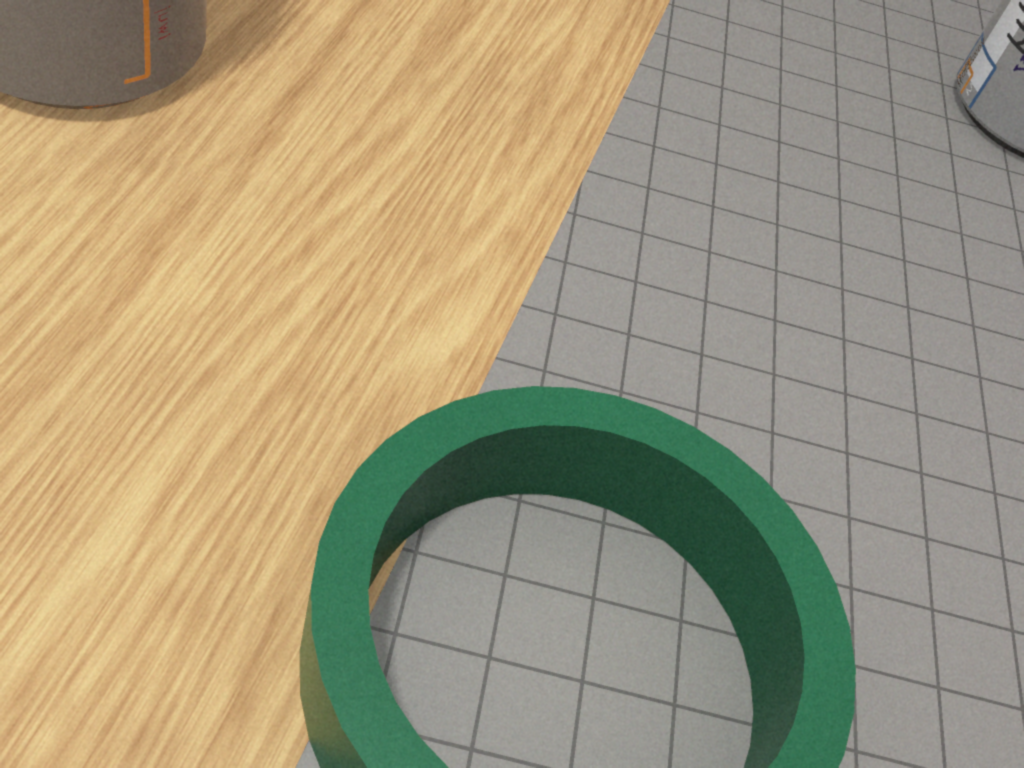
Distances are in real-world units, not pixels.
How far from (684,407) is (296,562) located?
9.5 cm

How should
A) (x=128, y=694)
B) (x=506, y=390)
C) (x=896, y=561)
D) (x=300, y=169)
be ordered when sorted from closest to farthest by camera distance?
(x=128, y=694) < (x=506, y=390) < (x=896, y=561) < (x=300, y=169)

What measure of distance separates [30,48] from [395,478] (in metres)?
0.136

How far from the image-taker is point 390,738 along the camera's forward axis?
0.179m

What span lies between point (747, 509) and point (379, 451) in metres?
0.069

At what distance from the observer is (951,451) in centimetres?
27.5

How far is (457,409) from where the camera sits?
0.723 feet

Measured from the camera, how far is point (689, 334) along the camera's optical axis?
28.0 cm

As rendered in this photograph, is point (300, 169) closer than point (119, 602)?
No

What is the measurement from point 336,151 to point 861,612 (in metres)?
0.163

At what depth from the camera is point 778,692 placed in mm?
211

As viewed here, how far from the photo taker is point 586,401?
0.228 meters

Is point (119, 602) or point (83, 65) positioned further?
point (83, 65)

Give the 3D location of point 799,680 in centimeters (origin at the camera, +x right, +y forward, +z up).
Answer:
(4.9, 20.2, -5.1)

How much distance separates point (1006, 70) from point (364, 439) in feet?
0.744

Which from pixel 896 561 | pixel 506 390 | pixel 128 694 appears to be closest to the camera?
pixel 128 694

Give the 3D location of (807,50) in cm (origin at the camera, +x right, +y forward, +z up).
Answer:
(9.2, 36.9, 10.4)

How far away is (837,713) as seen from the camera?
0.650 feet

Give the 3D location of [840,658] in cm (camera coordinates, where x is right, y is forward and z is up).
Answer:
(5.7, 20.5, -4.8)

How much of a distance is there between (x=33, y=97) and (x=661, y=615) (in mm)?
182

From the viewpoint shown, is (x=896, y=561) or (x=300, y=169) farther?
(x=300, y=169)

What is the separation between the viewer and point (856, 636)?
0.780 ft

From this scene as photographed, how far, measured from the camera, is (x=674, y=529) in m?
0.237
